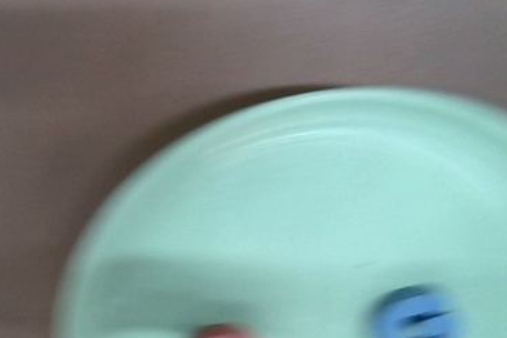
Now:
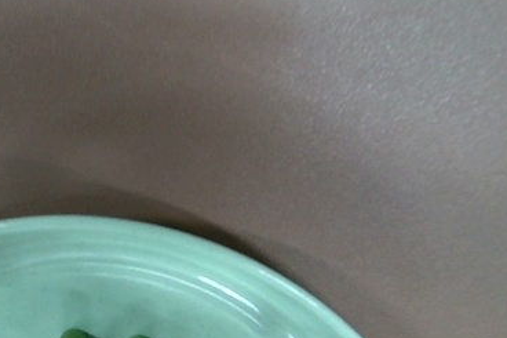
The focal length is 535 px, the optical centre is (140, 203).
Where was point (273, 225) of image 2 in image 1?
[405, 72]
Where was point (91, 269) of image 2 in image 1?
[266, 156]
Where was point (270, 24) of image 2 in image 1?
out of view
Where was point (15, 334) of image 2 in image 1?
[214, 232]
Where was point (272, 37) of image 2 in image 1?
out of view
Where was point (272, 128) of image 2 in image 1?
out of view
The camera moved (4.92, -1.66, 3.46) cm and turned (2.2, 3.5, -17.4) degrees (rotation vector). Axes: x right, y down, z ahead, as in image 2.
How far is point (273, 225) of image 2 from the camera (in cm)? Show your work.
Match in image 1: (405, 72)
Lens distortion: small
With the camera's turn undone = (405, 72) rotated by (-2.2, -3.5, 17.4) degrees = (387, 174)
Parallax in x = 387 − 273 = 114 px
Pixels from centre = 387 − 140 = 247 px
Depth = (focal length × move right − pixels from centre × move ahead) ÷ parallax = (535 × 4.92 − 247 × 3.46) ÷ 114 = (2632.2 − 854.62) ÷ 114 = 1777.58 ÷ 114 = 15.6 cm
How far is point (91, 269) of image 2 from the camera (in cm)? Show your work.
Match in image 1: (266, 156)
Lens distortion: small
With the camera's turn undone = (266, 156) rotated by (-2.2, -3.5, 17.4) degrees = (237, 211)
Parallax in x = 237 − 91 = 146 px
Pixels from centre = 237 − 140 = 97 px
Depth = (focal length × move right − pixels from centre × move ahead) ÷ parallax = (535 × 4.92 − 97 × 3.46) ÷ 146 = (2632.2 − 335.62) ÷ 146 = 2296.58 ÷ 146 = 15.7 cm
